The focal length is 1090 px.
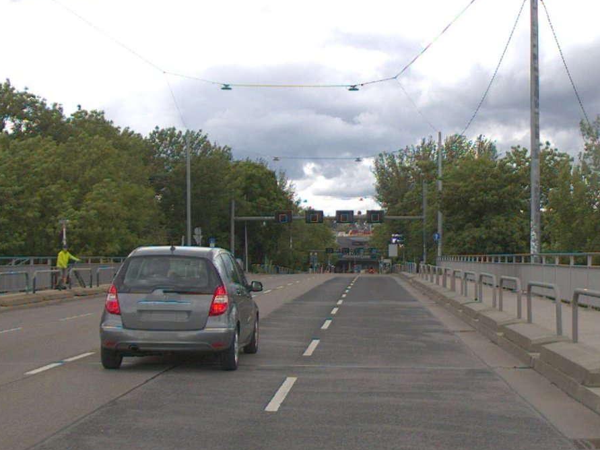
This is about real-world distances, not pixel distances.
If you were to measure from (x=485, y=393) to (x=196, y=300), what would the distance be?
3.69 meters

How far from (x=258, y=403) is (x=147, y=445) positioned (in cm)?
251

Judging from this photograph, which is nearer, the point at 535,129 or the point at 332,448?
the point at 332,448

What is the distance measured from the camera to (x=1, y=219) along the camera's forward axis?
205 feet

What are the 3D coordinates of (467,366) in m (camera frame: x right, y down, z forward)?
(2.34, 1.89, 15.05)

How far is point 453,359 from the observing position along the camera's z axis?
16.2 metres

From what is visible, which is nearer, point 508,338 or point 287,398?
point 287,398

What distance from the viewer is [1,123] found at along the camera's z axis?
254ft

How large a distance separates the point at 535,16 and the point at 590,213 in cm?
697

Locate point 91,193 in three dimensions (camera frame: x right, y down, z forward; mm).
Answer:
(-13153, -1903, 70430)

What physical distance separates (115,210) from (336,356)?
49.7 meters

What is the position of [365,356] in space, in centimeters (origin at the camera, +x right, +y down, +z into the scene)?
(100, 190, 1641)

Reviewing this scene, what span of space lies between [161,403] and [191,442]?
2.40m

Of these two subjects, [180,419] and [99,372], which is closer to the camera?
[180,419]

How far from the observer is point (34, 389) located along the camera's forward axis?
12.0m

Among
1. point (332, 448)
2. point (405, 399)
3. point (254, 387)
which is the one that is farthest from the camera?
point (254, 387)

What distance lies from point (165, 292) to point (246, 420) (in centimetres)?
372

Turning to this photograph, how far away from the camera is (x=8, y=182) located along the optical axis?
61954mm

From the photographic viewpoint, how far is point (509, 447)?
8.50m

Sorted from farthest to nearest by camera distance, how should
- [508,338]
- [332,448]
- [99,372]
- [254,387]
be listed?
1. [508,338]
2. [99,372]
3. [254,387]
4. [332,448]

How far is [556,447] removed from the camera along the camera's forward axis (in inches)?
336

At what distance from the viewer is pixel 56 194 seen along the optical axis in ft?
208

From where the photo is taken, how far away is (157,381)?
509 inches
